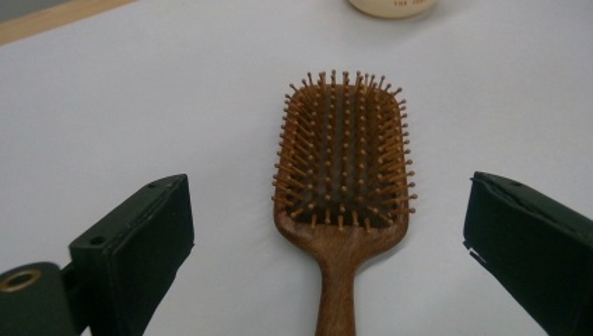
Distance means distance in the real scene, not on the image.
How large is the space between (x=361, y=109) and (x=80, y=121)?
0.756 ft

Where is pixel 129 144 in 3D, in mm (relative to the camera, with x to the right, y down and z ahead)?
(-132, -18, 237)

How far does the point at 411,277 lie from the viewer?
0.175 m

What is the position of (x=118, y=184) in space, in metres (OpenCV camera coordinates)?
(-0.130, 0.011, 0.219)

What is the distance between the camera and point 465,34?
28.5 centimetres

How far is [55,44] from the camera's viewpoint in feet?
1.018

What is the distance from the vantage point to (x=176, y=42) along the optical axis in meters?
0.301

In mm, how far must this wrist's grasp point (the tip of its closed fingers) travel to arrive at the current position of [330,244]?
70

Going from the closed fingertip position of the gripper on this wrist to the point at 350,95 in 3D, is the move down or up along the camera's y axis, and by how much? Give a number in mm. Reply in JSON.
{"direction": "up", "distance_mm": 61}

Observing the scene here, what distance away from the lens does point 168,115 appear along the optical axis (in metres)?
0.251

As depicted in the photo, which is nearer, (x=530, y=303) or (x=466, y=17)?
(x=530, y=303)

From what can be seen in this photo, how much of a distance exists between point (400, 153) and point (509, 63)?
157 mm

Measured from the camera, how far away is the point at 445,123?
0.231 m

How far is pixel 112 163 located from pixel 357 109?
186 mm

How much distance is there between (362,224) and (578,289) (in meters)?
0.117

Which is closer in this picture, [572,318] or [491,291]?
[572,318]

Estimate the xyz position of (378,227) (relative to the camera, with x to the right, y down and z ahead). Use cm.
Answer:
(4.7, 3.4, 17.6)

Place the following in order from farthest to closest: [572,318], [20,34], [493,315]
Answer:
1. [20,34]
2. [493,315]
3. [572,318]

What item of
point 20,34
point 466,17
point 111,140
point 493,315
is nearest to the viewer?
point 493,315

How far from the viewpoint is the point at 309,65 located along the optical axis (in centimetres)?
27.4

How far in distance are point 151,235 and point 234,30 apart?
0.284 metres

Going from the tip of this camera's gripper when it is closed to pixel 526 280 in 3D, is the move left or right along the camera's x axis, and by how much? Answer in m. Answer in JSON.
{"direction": "right", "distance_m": 0.046}

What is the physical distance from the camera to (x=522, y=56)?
266 millimetres

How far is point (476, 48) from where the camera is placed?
10.81 inches

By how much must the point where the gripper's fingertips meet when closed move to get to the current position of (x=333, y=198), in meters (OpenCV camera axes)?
(0.012, 0.010, 0.064)

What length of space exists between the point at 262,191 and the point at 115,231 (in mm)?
146
